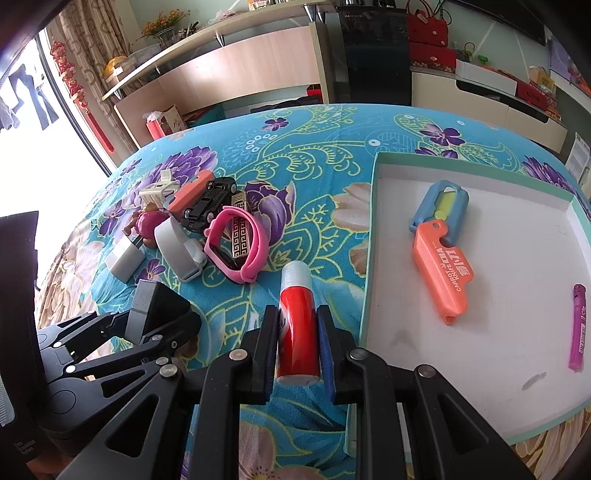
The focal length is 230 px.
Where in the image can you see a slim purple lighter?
[577, 325]

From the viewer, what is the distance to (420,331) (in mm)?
122

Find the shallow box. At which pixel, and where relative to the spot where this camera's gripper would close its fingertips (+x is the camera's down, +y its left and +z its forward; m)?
(373, 229), offset (-0.054, -0.055, 0.024)

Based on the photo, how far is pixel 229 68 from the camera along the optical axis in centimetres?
102.5

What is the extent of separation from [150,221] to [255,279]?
0.443 feet

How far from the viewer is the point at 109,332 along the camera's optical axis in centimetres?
12.0

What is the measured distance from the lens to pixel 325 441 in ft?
0.321

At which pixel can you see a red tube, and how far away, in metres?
(297, 325), 0.105 metres

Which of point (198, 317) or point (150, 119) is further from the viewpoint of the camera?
point (150, 119)

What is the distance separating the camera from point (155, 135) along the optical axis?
110.0 cm

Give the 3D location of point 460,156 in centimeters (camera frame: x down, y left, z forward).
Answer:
(-12.0, -20.5, 20.4)

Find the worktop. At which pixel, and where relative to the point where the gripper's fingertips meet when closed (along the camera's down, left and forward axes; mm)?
[303,155], offset (-154, -10, 123)

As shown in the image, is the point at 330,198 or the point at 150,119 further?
the point at 150,119

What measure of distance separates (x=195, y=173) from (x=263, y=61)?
1.236m

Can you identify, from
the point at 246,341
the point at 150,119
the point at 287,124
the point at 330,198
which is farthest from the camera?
the point at 150,119

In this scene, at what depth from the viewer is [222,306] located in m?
0.165

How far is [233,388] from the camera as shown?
0.205 feet

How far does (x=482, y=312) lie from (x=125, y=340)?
11.73 inches

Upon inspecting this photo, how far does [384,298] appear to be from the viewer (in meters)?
0.141

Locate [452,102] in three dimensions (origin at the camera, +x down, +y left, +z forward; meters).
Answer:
(-0.822, -0.856, 0.788)

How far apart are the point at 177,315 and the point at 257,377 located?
110 millimetres
